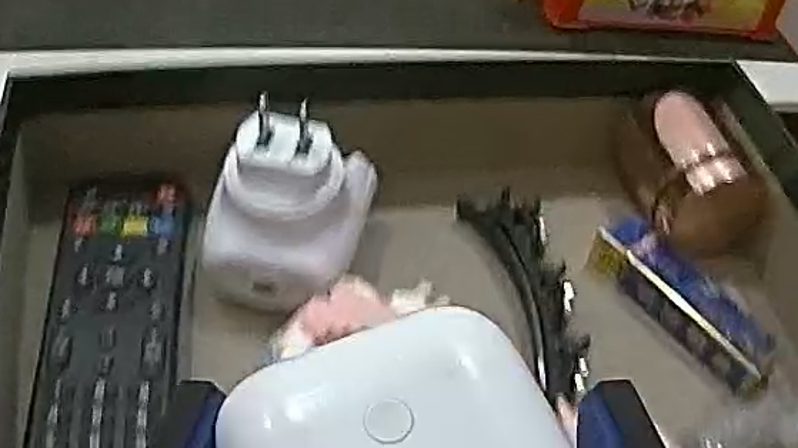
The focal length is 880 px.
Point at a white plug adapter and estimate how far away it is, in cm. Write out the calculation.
Location: (284, 217)
Edge pixels: (255, 310), (318, 122)
Apparent size = sqrt((318 - 255)^2 + (310 - 122)^2) = 198 px
Physical size ≈ 6.4 cm
Depth = focal length * physical size / apparent size = 880 * 6.4 / 198 = 28.4 cm
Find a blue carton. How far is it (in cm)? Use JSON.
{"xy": [684, 303], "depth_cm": 29.4}
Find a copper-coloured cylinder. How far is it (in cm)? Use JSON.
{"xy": [691, 174], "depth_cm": 31.1}
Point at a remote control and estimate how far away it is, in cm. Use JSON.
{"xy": [113, 338], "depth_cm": 25.1}
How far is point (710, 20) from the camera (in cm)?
104.4
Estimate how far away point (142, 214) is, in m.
0.29
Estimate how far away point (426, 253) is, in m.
0.32
